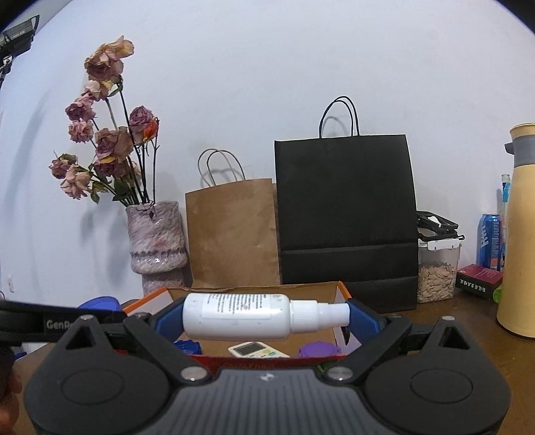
> Give me the width of the bottle seen at column 210, row 316, please.
roughly 2.4 cm
> As seen in the photo, which lies farther from the camera: the black paper bag seen at column 346, row 200 or the bottle seen at column 210, row 316?
My answer is the black paper bag.
